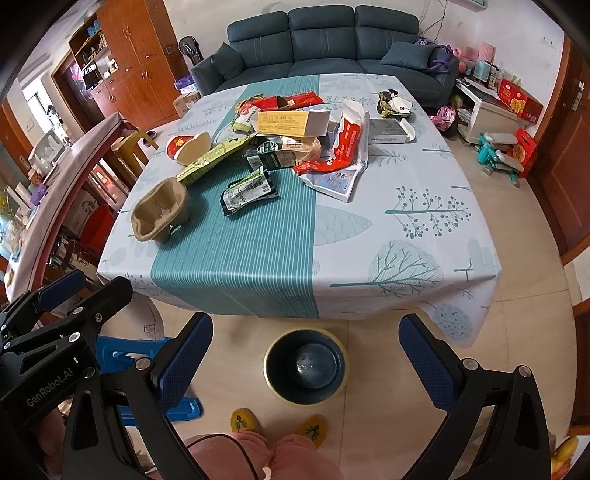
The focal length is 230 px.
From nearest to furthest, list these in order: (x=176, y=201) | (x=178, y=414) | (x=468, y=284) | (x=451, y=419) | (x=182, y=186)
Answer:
1. (x=451, y=419)
2. (x=468, y=284)
3. (x=182, y=186)
4. (x=176, y=201)
5. (x=178, y=414)

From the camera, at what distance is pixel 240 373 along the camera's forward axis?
0.79 metres

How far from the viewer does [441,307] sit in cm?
32.7

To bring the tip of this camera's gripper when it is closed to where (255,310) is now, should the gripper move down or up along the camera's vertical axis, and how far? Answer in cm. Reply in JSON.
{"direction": "down", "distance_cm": 5.5}

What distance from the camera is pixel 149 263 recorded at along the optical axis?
279 mm

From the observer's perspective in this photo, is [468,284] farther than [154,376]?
Yes

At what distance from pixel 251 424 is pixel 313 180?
0.87 meters

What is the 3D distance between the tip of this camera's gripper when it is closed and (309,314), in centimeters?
23.3

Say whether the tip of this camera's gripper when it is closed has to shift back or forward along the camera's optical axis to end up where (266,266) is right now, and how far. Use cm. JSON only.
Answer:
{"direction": "forward", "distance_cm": 12.4}

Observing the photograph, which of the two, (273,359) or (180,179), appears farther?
(273,359)

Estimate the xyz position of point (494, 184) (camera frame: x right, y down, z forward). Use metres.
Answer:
(1.303, -0.480, 1.099)

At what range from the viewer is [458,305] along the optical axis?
0.29 meters

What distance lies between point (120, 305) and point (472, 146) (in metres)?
2.07

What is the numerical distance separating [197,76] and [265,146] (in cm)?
171.5

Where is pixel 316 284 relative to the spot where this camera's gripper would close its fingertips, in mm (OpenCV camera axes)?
(11, -4, 113)

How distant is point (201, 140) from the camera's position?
0.36 meters

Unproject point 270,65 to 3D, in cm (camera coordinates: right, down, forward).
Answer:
(-31.2, -168.3, 149.0)

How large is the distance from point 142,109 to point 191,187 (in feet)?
9.56

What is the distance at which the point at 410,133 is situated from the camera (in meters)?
0.33

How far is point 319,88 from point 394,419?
1112 millimetres

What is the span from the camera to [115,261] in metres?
0.29

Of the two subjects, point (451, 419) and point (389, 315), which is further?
point (389, 315)

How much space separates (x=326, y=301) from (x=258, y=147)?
24.6 centimetres

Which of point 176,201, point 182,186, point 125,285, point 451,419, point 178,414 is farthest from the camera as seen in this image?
point 178,414

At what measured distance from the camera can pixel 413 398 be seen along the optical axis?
661 millimetres

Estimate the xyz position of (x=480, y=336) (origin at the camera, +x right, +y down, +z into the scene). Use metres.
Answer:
(0.751, 0.352, 0.706)

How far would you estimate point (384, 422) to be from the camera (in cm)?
63.8
